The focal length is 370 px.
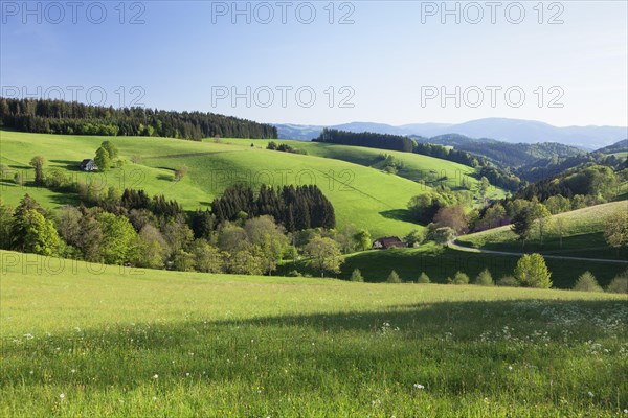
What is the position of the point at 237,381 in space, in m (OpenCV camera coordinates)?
(-1.21, 2.73, 5.83)

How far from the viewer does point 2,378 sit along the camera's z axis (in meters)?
6.46

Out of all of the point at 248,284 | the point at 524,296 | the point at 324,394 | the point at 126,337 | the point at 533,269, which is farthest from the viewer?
the point at 533,269

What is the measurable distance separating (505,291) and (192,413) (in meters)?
39.3

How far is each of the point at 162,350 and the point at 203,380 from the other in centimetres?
294

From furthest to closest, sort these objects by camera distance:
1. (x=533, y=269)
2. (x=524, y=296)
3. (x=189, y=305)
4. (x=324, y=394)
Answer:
1. (x=533, y=269)
2. (x=524, y=296)
3. (x=189, y=305)
4. (x=324, y=394)

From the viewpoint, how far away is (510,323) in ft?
42.0

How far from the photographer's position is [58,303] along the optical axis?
23.0 metres

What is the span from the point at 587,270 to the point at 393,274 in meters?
40.1

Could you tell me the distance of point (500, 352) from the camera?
7969 millimetres

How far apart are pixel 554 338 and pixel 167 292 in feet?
101

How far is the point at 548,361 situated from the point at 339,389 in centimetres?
439

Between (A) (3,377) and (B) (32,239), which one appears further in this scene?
(B) (32,239)

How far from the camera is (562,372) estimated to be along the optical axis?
6.34m

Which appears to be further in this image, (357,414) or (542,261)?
(542,261)

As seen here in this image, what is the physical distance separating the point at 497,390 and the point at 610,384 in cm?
189

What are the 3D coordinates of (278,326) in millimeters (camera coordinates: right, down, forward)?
(-1111, 3731, 11719)

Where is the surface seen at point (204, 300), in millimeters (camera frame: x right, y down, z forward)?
(-7421, 6214, 25094)

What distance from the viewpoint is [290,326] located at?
1168 cm

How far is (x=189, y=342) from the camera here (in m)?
9.24

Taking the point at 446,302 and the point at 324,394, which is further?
the point at 446,302

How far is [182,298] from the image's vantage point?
89.1 feet

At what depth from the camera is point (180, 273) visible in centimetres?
5622
